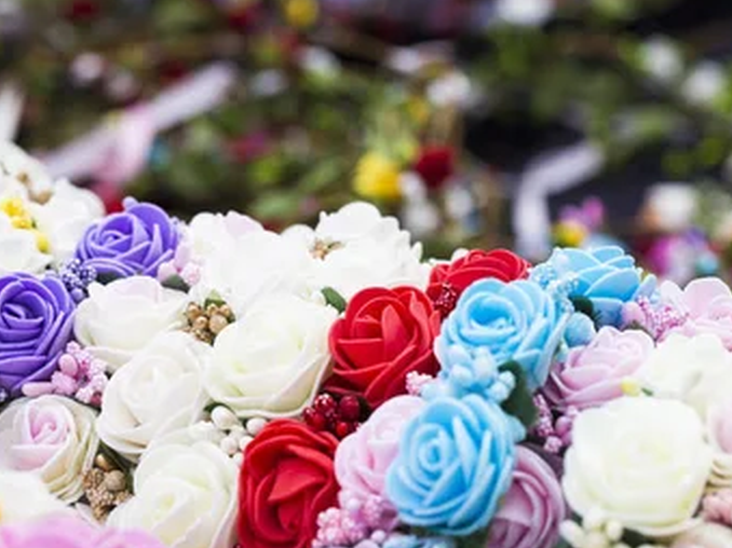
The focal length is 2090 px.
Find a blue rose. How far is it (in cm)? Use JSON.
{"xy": [454, 464], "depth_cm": 49.3}
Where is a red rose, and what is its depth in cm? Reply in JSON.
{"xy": [286, 492], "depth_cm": 52.1}
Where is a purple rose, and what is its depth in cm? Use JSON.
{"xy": [22, 326], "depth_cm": 56.6}
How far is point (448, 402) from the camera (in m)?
0.50
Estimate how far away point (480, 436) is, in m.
0.50
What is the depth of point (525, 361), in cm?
51.8
